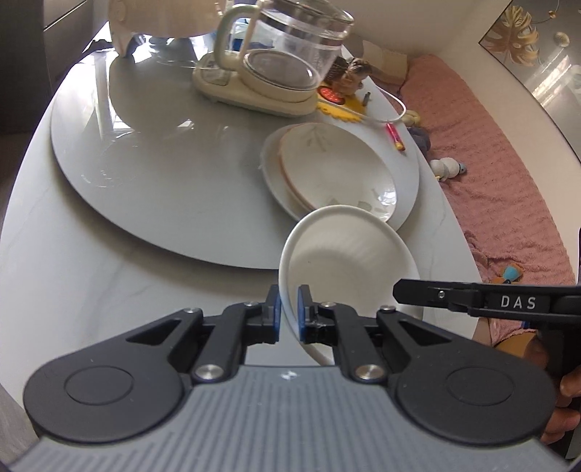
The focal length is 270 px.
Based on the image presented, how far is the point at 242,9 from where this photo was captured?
0.294 metres

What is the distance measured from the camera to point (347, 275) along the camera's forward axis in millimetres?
193

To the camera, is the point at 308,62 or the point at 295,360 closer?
the point at 295,360

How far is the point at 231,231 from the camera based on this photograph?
0.314m

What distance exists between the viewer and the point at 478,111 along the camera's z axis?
1295mm

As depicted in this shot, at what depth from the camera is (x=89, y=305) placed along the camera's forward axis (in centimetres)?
22.6

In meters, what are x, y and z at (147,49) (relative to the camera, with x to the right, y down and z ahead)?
(-0.310, -0.391, 0.433)

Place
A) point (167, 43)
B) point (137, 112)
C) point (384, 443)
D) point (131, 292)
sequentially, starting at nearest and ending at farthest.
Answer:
point (384, 443)
point (131, 292)
point (137, 112)
point (167, 43)

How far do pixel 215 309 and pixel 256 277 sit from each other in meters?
0.062

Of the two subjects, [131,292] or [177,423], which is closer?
[177,423]

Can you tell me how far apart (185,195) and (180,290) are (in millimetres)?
115

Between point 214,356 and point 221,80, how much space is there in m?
0.439

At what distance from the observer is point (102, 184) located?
10.81 inches

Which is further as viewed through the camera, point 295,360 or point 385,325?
point 295,360

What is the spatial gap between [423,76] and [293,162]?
184.7cm

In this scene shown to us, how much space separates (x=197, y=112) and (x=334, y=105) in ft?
0.908

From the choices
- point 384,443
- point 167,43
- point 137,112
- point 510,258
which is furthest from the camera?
point 510,258

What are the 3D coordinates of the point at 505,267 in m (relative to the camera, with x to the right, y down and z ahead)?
(1.116, 0.197, 1.066)

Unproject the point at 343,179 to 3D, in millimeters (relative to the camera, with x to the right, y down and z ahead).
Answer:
(79, -73, 393)

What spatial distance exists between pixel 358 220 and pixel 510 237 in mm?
1435

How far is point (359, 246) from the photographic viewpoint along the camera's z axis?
0.620 ft

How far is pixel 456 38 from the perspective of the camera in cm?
141.0

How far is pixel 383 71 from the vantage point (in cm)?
157.2
